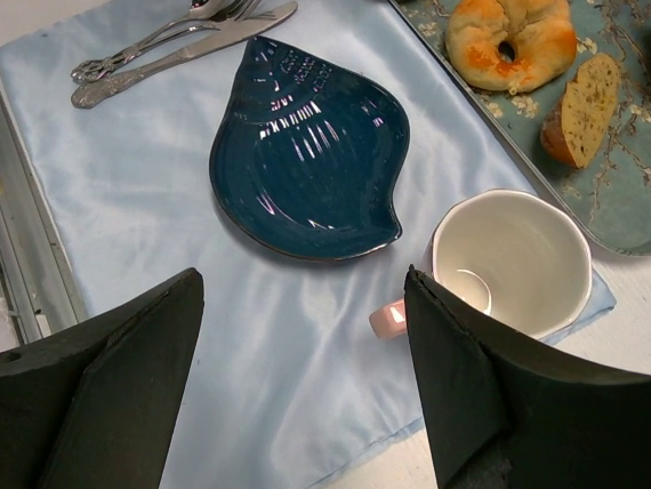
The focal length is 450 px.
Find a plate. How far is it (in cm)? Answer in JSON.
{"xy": [311, 144], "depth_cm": 36.0}
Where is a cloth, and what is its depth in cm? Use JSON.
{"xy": [297, 394], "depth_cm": 31.1}
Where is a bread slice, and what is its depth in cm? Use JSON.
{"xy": [575, 127], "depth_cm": 33.1}
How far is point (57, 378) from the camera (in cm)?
6.6
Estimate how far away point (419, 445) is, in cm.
30.2
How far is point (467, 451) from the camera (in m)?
0.088
